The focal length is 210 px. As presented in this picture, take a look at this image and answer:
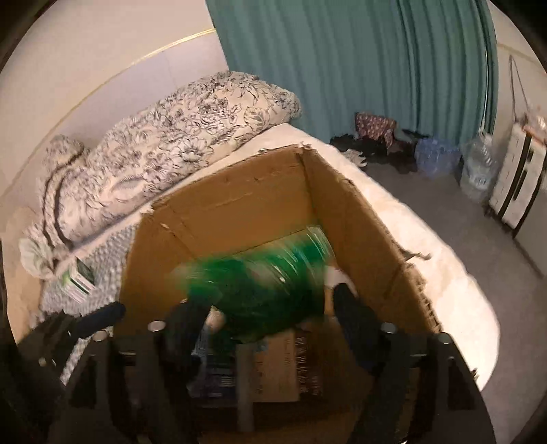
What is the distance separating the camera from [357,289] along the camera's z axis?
209 mm

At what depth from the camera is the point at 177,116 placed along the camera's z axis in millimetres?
674

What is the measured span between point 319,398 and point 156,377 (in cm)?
16.9

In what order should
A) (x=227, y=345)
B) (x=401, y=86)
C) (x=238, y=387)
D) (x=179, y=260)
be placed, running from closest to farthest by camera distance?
(x=238, y=387), (x=227, y=345), (x=179, y=260), (x=401, y=86)

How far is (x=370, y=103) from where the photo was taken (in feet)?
4.82

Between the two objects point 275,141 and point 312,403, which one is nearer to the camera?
point 312,403

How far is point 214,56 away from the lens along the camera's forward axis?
88.8 cm

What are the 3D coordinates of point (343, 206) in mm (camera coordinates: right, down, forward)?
(62, -20, 179)

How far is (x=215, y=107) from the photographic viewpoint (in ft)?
2.03

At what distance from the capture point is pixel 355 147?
1.51 meters

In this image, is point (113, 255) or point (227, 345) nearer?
point (227, 345)

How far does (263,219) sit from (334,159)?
0.871ft

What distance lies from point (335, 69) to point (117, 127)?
4.825 feet

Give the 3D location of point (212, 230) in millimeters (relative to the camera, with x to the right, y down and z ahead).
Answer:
(-88, 2, 297)

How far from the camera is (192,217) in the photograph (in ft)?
0.90

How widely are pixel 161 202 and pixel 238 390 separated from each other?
0.24 meters

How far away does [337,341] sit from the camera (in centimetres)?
18.4
